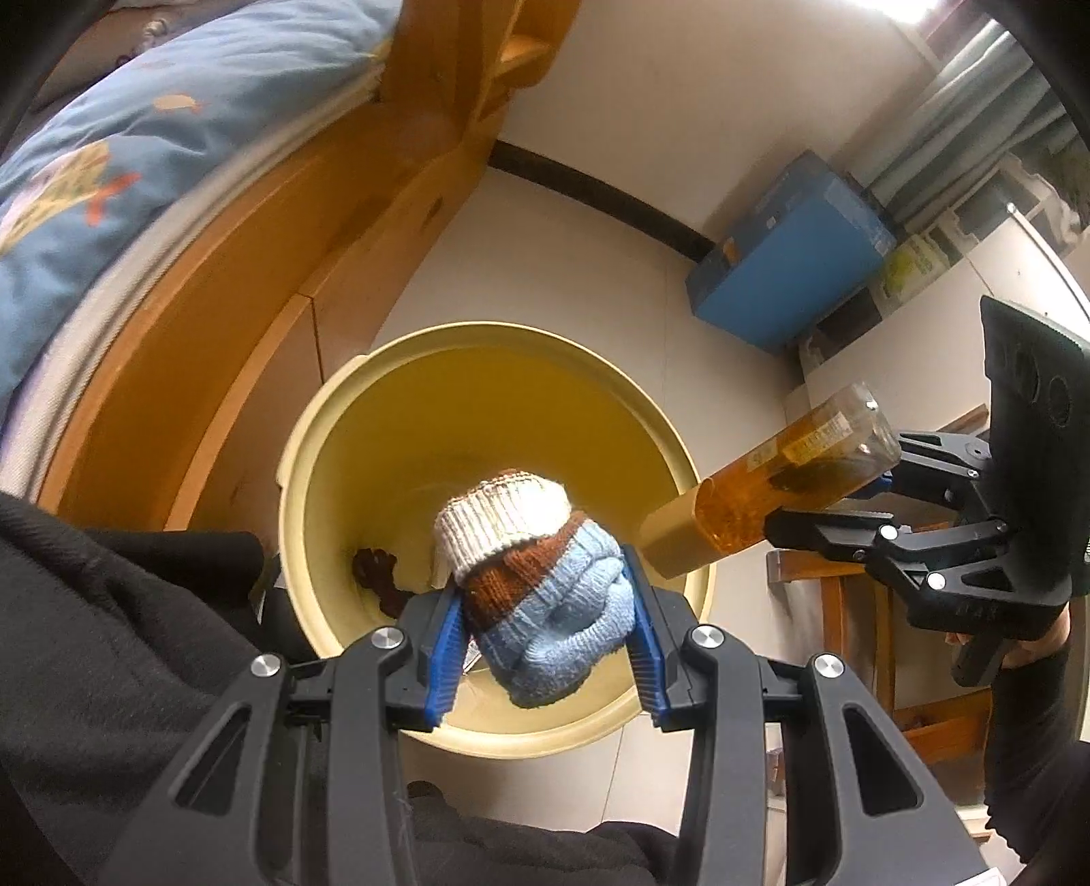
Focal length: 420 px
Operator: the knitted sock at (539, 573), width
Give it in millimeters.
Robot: 39 mm
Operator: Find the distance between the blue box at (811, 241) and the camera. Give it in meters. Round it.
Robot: 0.63 m
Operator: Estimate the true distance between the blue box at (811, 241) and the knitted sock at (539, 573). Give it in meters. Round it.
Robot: 0.87 m
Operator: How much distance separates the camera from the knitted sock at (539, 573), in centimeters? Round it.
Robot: 9 cm
